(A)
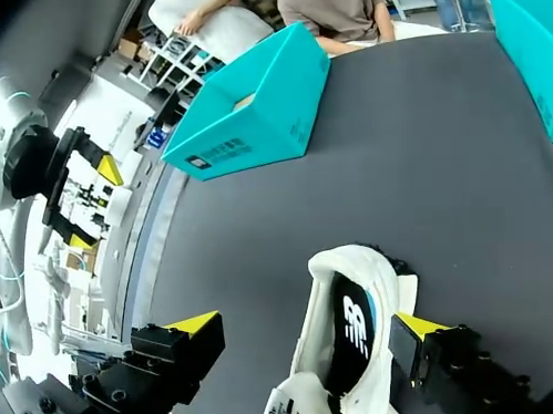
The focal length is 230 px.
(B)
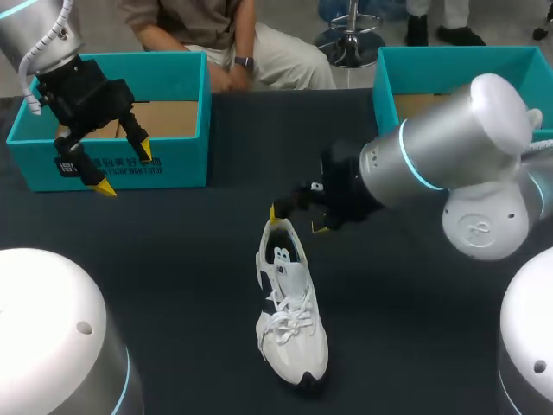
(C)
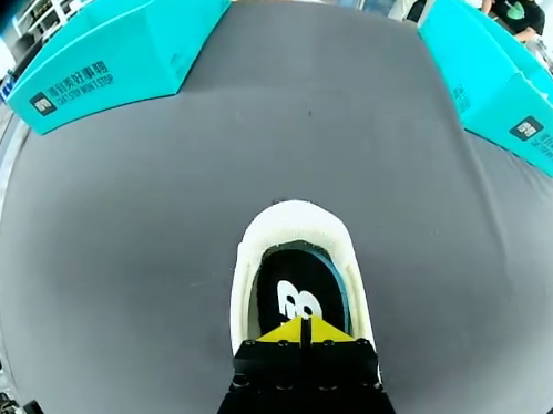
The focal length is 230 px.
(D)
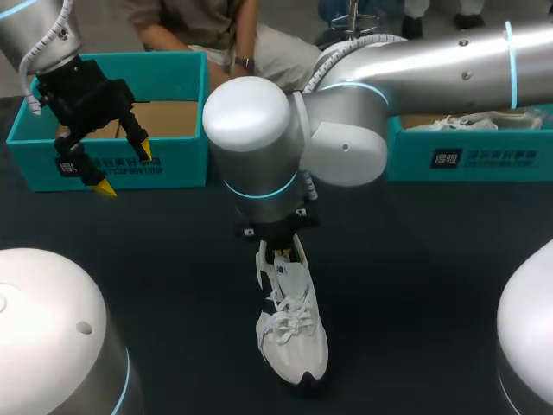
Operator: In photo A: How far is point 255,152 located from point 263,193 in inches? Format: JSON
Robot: {"estimate_in": 3.1}
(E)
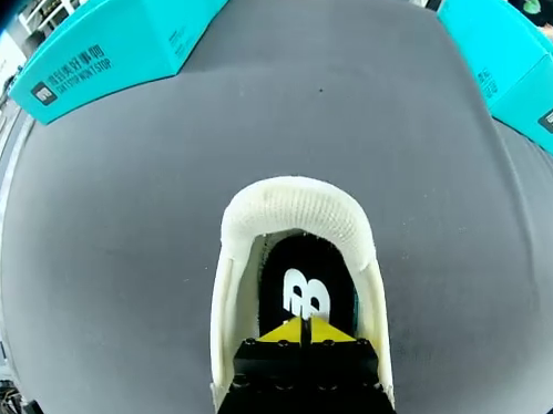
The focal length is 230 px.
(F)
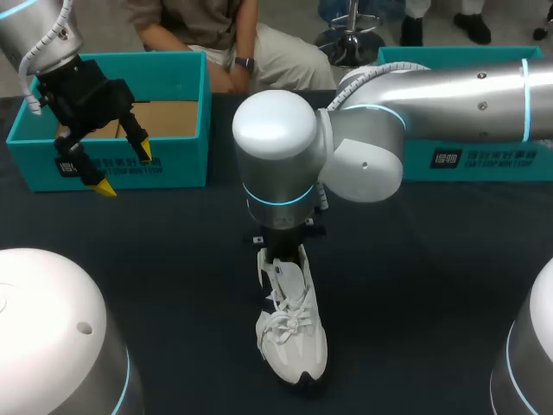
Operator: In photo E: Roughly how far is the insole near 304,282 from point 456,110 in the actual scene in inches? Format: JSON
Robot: {"estimate_in": 10.4}
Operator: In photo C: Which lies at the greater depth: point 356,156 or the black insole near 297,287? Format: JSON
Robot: {"estimate": "point 356,156"}
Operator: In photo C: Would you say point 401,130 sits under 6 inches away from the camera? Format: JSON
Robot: {"estimate": false}
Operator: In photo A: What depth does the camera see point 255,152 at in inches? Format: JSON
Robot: {"estimate_in": 16.7}
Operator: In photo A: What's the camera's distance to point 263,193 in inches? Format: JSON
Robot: {"estimate_in": 16.9}
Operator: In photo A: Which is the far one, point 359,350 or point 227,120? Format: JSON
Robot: {"estimate": "point 227,120"}
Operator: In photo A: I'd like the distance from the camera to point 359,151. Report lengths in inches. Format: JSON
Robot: {"estimate_in": 12.8}
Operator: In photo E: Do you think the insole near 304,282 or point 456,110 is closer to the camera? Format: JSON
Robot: {"estimate": "insole near 304,282"}
